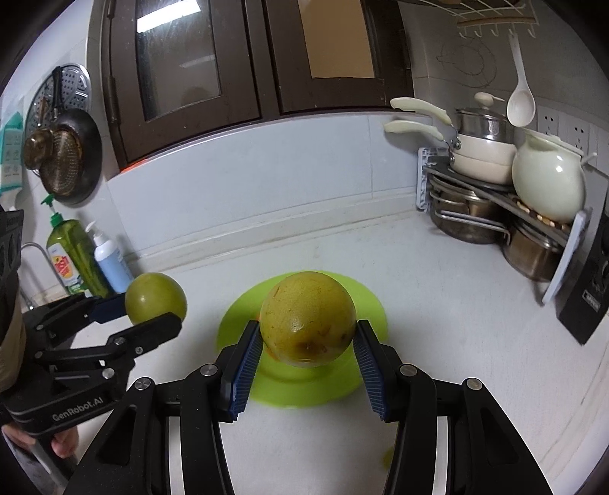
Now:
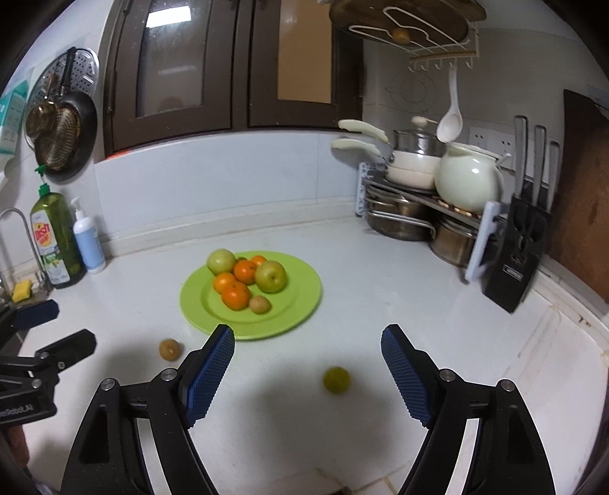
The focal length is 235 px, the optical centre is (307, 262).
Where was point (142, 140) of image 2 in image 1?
[159, 145]
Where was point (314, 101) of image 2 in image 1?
[356, 77]
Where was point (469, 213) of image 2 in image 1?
[552, 223]
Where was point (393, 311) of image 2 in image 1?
[467, 353]
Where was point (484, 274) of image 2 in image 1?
[559, 292]
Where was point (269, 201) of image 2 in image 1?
[317, 200]
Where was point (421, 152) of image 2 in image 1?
[490, 138]
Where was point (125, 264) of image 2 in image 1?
hidden
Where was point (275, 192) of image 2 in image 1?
[323, 188]
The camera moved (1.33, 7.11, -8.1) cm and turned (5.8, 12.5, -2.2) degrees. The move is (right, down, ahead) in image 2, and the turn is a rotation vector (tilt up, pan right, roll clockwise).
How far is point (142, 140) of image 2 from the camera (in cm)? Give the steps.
In image 1: (159, 145)
Lens distortion: too large to triangulate
Depth by eye ≈ 42.9 cm
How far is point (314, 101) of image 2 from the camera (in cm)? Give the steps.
In image 1: (356, 77)
Lens distortion: too large to triangulate
Depth by eye ≈ 57.1 cm
